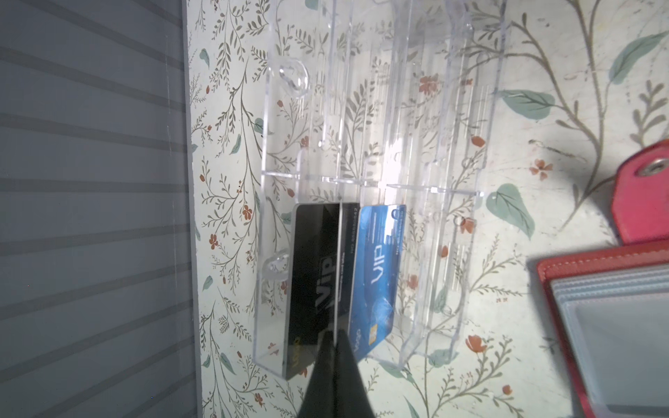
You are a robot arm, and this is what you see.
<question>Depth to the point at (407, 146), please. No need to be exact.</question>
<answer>Approximately 18 centimetres</answer>
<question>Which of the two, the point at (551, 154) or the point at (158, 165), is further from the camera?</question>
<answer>The point at (158, 165)</answer>
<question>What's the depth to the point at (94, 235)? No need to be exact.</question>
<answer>Approximately 28 centimetres</answer>
